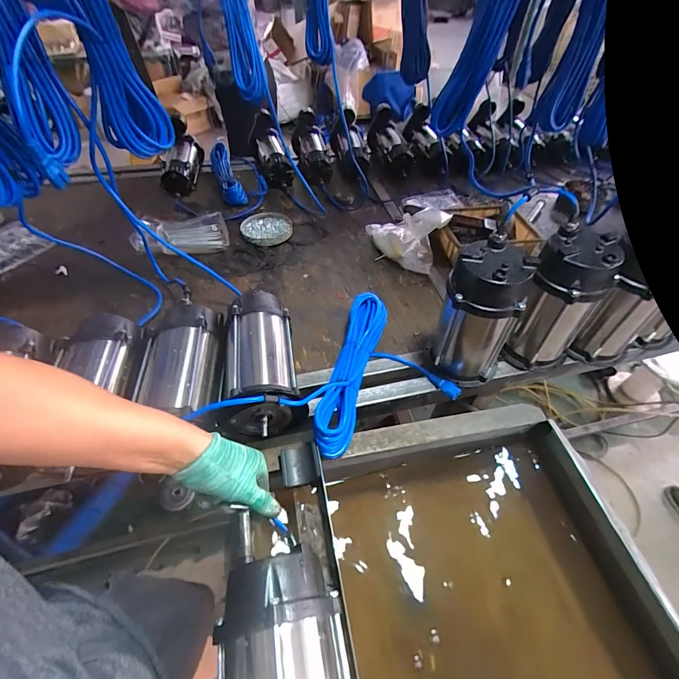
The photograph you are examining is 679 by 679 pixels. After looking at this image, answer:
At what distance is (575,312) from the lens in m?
0.62

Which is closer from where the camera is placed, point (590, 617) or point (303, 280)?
point (590, 617)

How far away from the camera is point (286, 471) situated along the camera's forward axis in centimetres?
57.6

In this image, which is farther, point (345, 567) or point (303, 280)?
point (303, 280)

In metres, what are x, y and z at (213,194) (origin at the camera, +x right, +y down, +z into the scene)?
(-0.394, -0.456, 1.129)

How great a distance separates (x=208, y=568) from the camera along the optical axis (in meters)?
1.14

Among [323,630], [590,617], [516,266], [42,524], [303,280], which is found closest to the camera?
[323,630]

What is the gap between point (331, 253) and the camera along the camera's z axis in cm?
95.0

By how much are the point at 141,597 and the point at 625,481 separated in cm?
158.3

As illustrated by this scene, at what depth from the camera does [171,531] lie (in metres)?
1.08

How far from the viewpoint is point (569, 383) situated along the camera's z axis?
5.112ft

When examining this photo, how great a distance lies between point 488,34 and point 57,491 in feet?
5.43

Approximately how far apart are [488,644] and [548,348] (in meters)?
0.53

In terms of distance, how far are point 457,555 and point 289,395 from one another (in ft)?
1.59

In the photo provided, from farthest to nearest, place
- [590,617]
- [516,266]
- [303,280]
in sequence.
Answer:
1. [303,280]
2. [590,617]
3. [516,266]

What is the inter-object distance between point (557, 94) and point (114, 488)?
156.6cm

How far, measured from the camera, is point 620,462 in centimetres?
139.8

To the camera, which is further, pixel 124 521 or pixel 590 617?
pixel 124 521

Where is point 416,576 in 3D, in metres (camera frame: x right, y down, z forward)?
(0.120, 0.371, 0.563)

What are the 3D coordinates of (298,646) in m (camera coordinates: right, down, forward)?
(-0.041, 0.309, 0.362)

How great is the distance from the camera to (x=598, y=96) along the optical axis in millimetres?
691

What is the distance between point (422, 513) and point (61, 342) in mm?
747

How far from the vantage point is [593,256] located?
0.57 m
